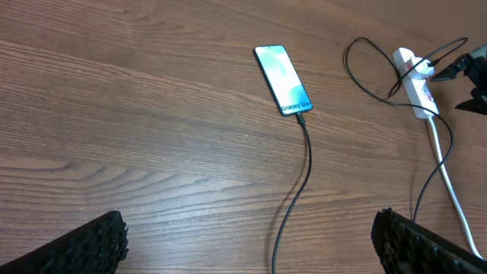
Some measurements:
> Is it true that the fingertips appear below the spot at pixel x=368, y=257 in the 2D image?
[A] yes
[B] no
B
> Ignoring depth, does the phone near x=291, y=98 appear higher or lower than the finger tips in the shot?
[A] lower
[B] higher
B
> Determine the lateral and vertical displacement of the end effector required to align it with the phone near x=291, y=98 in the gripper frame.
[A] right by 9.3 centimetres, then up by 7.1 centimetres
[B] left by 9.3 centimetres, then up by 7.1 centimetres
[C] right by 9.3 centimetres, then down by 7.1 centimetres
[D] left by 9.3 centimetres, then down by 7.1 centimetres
C
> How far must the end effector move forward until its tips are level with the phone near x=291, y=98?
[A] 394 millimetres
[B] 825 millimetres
A
